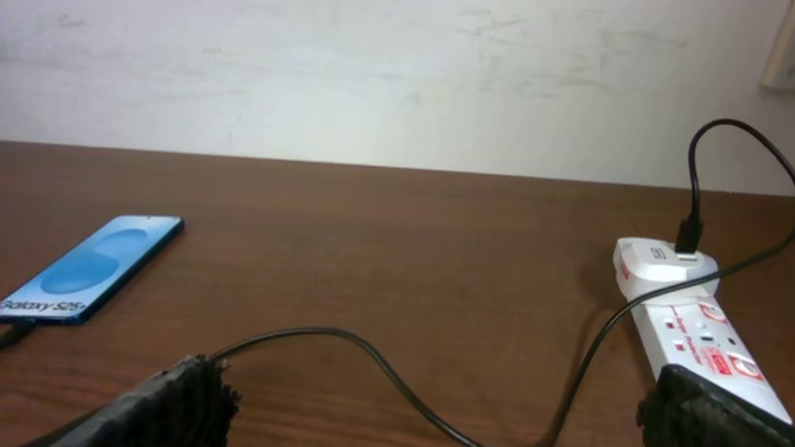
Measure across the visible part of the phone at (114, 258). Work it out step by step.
True size ~ 15.4 cm
Edge pixels: (30, 320), (170, 217)
Size in the image = sqrt((170 - 30)**2 + (320 - 217)**2) = 174 px
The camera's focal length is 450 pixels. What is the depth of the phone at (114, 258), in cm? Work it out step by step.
Distance = focal length * true size / size in the image = 450 * 15.4 / 174 = 39.8 cm
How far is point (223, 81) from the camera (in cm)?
60.1
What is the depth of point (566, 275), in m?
0.425
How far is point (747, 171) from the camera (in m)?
0.593
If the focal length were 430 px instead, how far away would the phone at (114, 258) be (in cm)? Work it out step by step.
Distance = focal length * true size / size in the image = 430 * 15.4 / 174 = 38.1 cm
